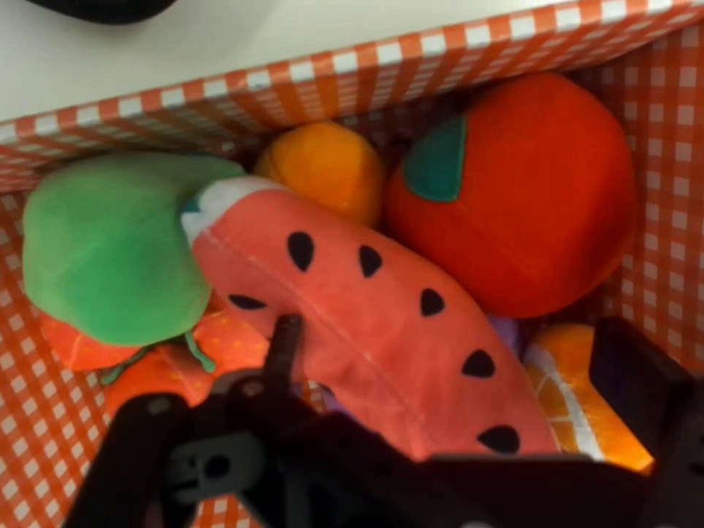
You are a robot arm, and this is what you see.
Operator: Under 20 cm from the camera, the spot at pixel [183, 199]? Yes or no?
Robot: Yes
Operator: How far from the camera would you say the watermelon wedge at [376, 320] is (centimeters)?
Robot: Roughly 14.4 cm
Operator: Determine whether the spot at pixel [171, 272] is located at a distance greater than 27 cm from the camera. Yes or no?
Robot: No
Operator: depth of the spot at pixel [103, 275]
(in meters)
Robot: Roughly 0.145 m
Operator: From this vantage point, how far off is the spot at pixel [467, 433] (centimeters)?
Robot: Roughly 13.6 cm
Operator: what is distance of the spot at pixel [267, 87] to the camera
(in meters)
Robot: Roughly 0.124 m
